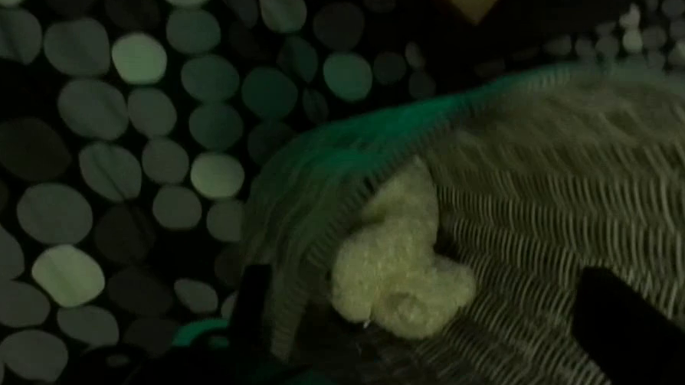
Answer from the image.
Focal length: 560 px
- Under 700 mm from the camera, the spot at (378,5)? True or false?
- True
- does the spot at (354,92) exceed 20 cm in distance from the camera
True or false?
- True
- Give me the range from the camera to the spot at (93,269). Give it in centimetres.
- 45.7 cm
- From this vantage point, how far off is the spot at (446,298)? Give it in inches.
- 16.8 in
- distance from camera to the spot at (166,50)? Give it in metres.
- 0.430 m
